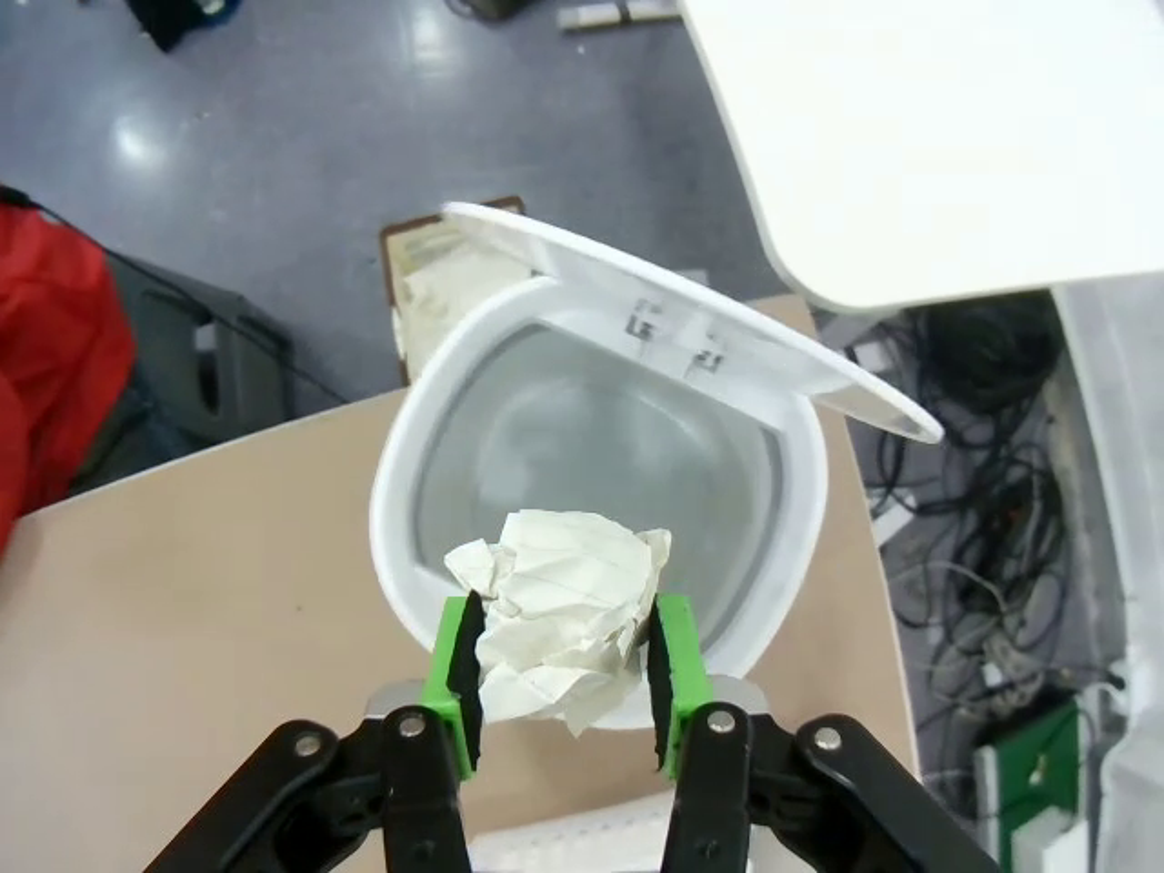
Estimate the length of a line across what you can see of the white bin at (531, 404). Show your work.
Physical size ≈ 13.3 cm
Opposite edges: (401, 413), (819, 520)
Size in pixels = √((819 - 401)² + (520 - 413)²) = 431 px
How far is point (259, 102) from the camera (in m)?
1.265
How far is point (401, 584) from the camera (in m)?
0.190
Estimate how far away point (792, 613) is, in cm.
32.1
